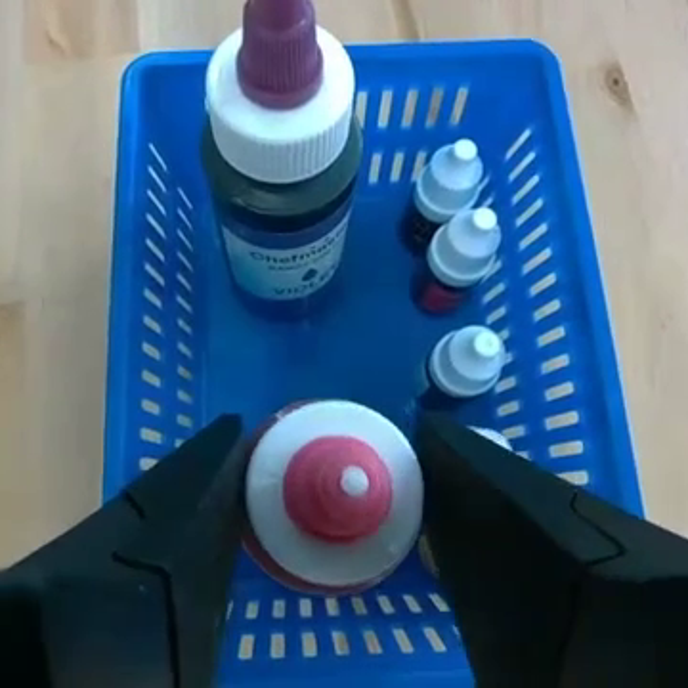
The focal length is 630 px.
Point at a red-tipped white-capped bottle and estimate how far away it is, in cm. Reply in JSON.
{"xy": [335, 476], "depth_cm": 8.9}
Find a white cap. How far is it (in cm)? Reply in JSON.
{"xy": [463, 247], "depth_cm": 16.2}
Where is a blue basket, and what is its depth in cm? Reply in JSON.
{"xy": [207, 362], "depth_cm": 19.6}
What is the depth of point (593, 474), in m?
0.14
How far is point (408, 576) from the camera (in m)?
0.18
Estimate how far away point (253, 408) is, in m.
0.19
